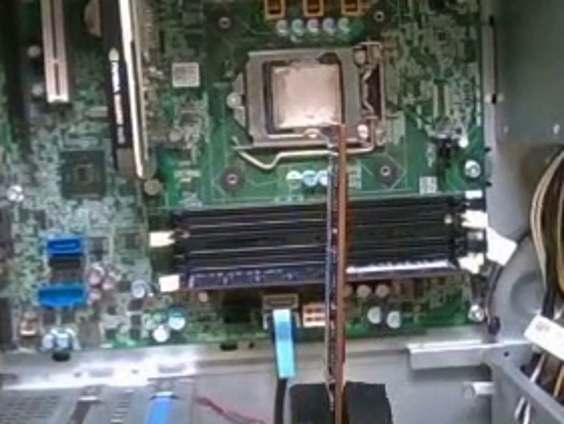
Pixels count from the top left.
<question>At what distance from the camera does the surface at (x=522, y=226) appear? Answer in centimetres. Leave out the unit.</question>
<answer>41</answer>
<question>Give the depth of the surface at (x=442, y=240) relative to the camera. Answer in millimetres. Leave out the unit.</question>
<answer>390</answer>
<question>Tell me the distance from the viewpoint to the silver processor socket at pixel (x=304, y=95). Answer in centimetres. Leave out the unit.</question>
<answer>38</answer>
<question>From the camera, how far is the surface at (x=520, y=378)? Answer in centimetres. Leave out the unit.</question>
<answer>36</answer>
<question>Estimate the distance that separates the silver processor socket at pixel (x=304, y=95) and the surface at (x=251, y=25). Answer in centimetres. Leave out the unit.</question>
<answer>4</answer>
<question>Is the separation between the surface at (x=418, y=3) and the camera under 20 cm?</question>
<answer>no</answer>
